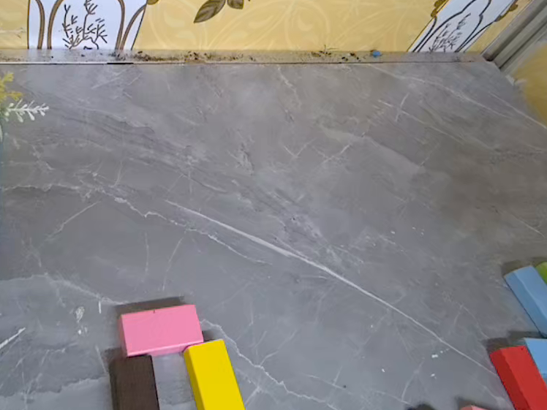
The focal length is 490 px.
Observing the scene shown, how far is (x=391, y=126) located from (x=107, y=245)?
0.390 metres

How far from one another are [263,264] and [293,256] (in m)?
0.032

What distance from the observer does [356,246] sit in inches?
20.20

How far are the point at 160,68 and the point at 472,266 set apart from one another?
0.374 meters

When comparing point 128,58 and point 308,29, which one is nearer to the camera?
point 128,58

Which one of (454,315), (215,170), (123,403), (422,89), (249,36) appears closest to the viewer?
(123,403)

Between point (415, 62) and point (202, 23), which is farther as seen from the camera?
point (415, 62)

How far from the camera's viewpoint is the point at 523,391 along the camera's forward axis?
49.1 cm

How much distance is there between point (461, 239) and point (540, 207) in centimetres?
14.8

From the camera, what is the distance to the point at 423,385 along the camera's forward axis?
0.463m

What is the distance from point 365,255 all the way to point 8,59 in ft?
1.303

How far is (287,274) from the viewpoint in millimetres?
459

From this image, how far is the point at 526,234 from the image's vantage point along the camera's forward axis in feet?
2.081

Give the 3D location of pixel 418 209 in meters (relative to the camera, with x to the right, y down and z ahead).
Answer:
(0.145, 0.000, 0.582)

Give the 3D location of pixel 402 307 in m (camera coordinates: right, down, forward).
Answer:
(0.108, 0.083, 0.498)

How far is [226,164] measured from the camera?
1.626 feet

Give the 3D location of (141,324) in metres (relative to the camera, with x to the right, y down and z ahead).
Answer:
(-0.100, 0.082, 0.362)

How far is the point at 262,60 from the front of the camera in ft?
2.022

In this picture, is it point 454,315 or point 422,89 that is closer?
point 454,315

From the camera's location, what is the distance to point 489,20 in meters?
0.812

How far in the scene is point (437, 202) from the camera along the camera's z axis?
601 millimetres

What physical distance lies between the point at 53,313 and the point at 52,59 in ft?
0.855

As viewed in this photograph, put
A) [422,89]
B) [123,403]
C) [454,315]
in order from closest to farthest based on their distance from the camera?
1. [123,403]
2. [454,315]
3. [422,89]
